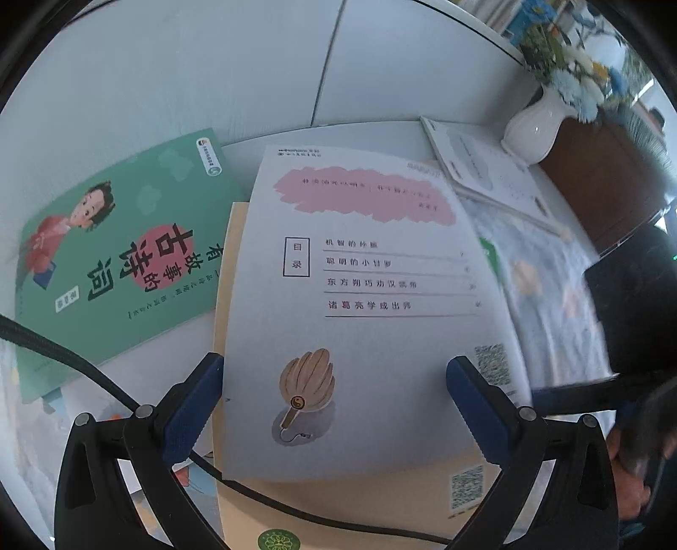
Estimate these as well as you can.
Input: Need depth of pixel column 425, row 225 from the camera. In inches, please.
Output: 7.2
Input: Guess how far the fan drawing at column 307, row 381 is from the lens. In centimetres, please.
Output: 12.0
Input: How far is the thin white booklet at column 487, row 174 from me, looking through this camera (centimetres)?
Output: 28.0
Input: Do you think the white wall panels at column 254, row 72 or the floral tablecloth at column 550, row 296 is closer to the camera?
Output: white wall panels
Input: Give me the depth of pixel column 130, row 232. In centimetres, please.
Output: 13.5
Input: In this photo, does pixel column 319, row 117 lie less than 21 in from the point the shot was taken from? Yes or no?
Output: Yes
